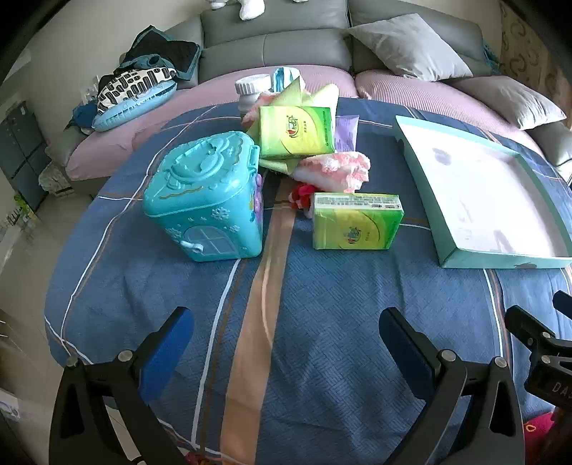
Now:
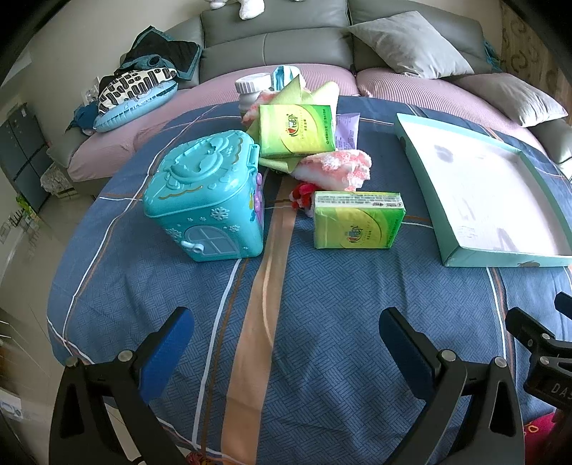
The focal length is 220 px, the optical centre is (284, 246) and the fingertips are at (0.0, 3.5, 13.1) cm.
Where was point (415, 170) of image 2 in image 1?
[413, 172]
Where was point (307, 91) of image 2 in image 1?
[307, 92]
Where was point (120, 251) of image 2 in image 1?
[119, 251]
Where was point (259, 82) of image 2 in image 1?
[259, 83]
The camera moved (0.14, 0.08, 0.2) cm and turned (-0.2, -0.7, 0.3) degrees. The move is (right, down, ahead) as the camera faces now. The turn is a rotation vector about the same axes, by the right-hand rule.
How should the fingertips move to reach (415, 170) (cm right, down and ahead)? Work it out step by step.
Match in image 1: (413, 172)
Lens distortion: too large to triangulate
Depth: about 20.5 cm
Right of the camera: about 14.6 cm
Down from the camera: about -8.6 cm
Offset = (right, down, depth) - fingertips = (14.6, -8.6, 20.5) - (0.0, 3.5, 13.1) = (14.6, -12.1, 7.4) cm
Between the fingers? no
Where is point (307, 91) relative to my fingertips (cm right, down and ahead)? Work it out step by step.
Match in image 1: (307, 92)
Lens distortion: too large to triangulate
Depth: about 17.9 cm
Right of the camera: about 2.3 cm
Down from the camera: about -15.5 cm
Offset = (right, down, depth) - fingertips = (2.3, -15.5, 17.9) - (0.0, 3.5, 13.1) = (2.3, -19.0, 4.8) cm
Between the fingers? no
